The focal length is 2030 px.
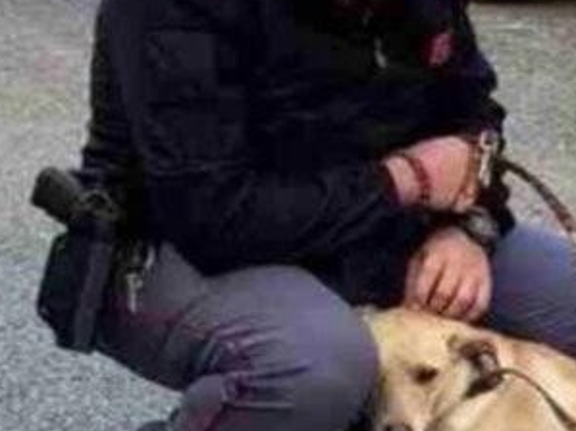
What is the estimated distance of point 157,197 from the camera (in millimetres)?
2710

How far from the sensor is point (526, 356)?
2834 millimetres

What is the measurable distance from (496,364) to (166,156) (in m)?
0.53

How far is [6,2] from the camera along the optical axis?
9.10 metres

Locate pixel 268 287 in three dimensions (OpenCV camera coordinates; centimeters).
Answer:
(-3, 10, 271)

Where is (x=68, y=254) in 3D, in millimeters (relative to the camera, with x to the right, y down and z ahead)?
(-300, 54, 2795)

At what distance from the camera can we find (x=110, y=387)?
3865 millimetres

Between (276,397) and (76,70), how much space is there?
4.79 m

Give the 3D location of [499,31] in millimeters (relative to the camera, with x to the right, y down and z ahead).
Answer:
(854, -742, 8154)

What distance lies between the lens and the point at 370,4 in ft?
9.10

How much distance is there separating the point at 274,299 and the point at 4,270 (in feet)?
6.93

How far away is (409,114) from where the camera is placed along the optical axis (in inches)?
113

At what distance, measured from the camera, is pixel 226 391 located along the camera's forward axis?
8.63ft

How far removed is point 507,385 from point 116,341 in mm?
546

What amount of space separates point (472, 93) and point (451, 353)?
447mm

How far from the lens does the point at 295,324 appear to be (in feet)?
8.66

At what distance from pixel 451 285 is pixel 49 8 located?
20.7ft

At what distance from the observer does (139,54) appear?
2666 mm
